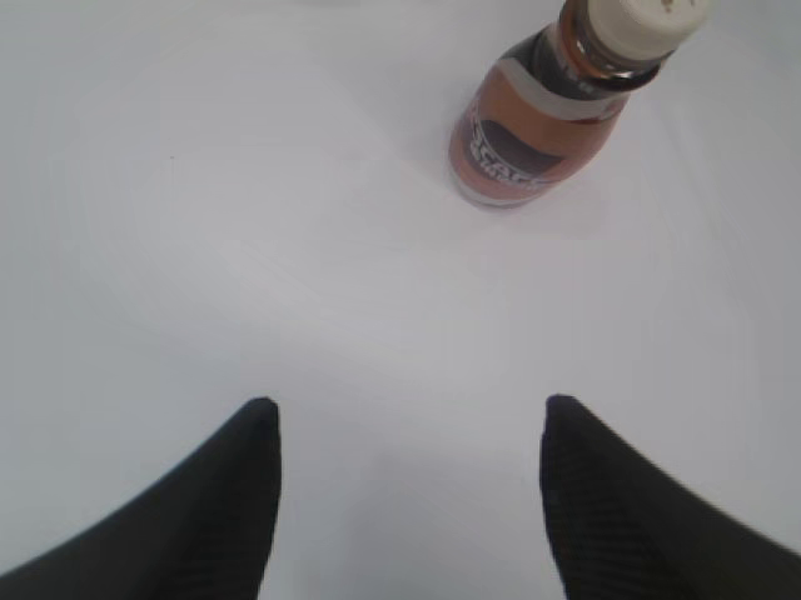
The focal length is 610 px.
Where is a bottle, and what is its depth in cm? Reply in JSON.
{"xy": [543, 111], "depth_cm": 22.0}
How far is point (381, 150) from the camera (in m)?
0.315
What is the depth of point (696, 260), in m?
0.333
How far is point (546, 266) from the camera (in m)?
0.321
